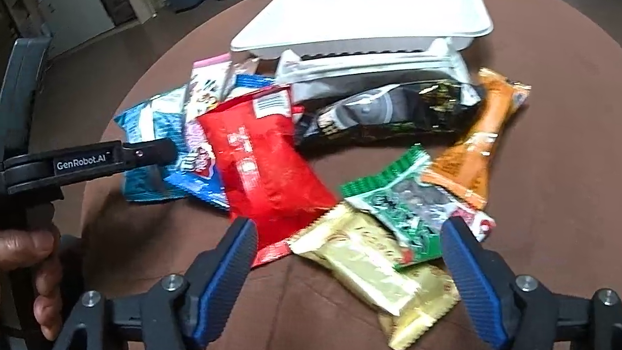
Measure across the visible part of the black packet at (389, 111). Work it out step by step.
Actual size: about 3.8 cm
Edge pixels: (386, 85), (392, 137)
Size in pixels = sqrt((392 - 386)^2 + (137 - 85)^2) = 52 px
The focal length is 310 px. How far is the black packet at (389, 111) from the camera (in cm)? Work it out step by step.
Distance = focal length * actual size / size in pixels = 310 * 3.8 / 52 = 22.7 cm
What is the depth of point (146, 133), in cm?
23.4
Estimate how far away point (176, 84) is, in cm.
35.7
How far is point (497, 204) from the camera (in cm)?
18.0
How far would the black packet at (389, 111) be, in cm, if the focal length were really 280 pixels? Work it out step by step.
Distance = focal length * actual size / size in pixels = 280 * 3.8 / 52 = 20.5 cm
